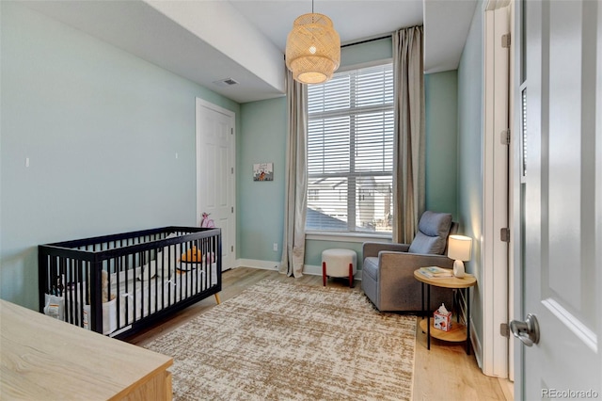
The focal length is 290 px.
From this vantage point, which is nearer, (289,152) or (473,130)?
(473,130)

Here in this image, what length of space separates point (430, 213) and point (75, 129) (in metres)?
3.58

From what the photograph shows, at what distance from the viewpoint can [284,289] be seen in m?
3.56

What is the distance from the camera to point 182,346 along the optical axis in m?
2.20

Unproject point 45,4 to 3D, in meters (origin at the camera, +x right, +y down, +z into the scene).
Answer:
(-1.91, -1.46, 2.14)

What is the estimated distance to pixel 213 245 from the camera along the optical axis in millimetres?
3037

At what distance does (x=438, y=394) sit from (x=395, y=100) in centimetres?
312

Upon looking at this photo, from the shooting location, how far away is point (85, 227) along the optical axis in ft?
8.45

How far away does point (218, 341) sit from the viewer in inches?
89.7

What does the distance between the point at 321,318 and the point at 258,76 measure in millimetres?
2926

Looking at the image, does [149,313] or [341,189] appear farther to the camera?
[341,189]

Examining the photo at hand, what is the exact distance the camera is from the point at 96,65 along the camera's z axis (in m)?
2.65

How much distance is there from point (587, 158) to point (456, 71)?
3582 mm

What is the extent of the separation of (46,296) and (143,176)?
4.53 feet

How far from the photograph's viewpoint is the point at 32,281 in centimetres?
222

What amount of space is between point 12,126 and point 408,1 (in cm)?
377

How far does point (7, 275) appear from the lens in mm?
2082

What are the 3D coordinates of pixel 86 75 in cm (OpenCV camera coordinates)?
(-193, -112, 258)

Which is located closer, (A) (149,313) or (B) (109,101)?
(A) (149,313)

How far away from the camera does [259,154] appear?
15.1ft

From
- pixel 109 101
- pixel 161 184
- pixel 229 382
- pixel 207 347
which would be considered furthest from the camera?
pixel 161 184

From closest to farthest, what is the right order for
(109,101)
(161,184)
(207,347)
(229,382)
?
(229,382) → (207,347) → (109,101) → (161,184)

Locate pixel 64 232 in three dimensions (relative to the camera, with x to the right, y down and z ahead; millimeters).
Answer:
(-1998, 274, 2426)
